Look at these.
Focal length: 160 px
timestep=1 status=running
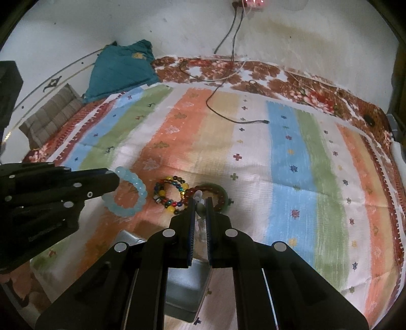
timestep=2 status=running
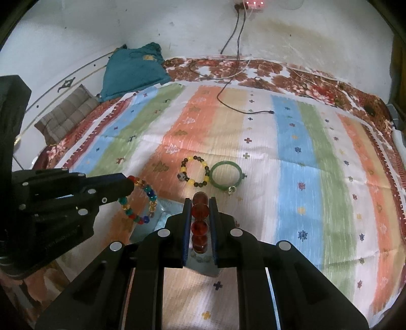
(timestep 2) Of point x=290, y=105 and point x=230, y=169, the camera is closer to point x=230, y=169.
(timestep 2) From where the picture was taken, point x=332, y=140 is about 15.1 inches away.
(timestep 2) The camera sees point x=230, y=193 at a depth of 12.2 inches.
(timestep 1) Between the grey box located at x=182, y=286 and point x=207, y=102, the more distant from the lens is point x=207, y=102.
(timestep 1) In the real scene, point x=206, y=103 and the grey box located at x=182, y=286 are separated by 20.3 inches, point to point.
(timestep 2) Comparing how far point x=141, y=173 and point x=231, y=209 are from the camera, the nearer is point x=231, y=209.
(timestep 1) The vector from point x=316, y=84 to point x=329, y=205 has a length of 27.7 inches.
